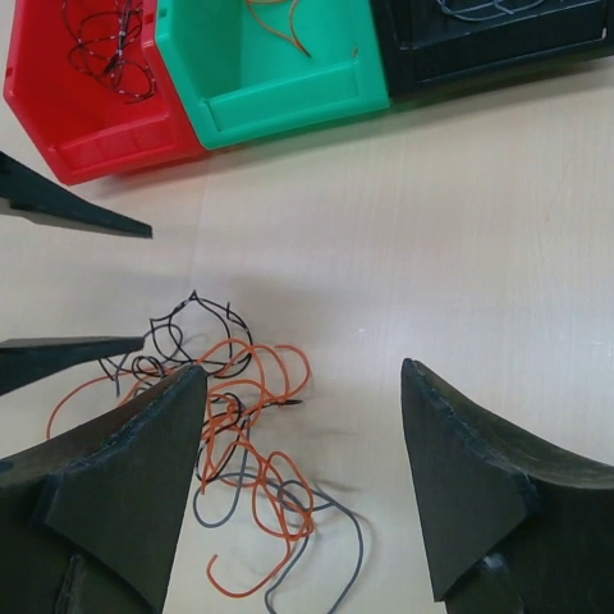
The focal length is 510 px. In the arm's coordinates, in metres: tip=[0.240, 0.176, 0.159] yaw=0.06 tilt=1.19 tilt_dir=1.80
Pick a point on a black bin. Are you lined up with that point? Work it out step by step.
Black bin: pixel (435, 41)
Going straight down, the gripper lands at: (407, 411)
Error right in the image ~ 0.038 m
Error up in the image ~ 0.179 m
Image right, in the arm's axes = (cos(yaw), sin(yaw)) = (cos(0.06), sin(0.06)) = (0.998, 0.060)
Image up, in the arm's axes = (-sin(yaw), cos(yaw)) = (-0.060, 0.998)
Move = error right * image right + error up * image up = 0.038 * (0.998, 0.060) + 0.179 * (-0.060, 0.998) = (0.027, 0.181) m
New position = tip + move = (0.240, 0.176) + (0.027, 0.181) = (0.267, 0.357) m
Distance to move = sqrt(0.027**2 + 0.181**2) = 0.183 m
Lined up (within 0.02 m)? 0.183 >= 0.02, so no
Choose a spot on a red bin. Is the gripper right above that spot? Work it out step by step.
Red bin: pixel (77, 137)
Going straight down, the gripper lands at: (407, 411)
Error right in the image ~ -0.221 m
Error up in the image ~ 0.201 m
Image right, in the arm's axes = (cos(yaw), sin(yaw)) = (cos(0.06), sin(0.06)) = (0.998, 0.060)
Image up, in the arm's axes = (-sin(yaw), cos(yaw)) = (-0.060, 0.998)
Move = error right * image right + error up * image up = -0.221 * (0.998, 0.060) + 0.201 * (-0.060, 0.998) = (-0.233, 0.187) m
New position = tip + move = (0.240, 0.176) + (-0.233, 0.187) = (0.007, 0.363) m
Distance to move = sqrt((-0.233)**2 + 0.187**2) = 0.299 m
Lined up (within 0.02 m)? 0.299 >= 0.02, so no
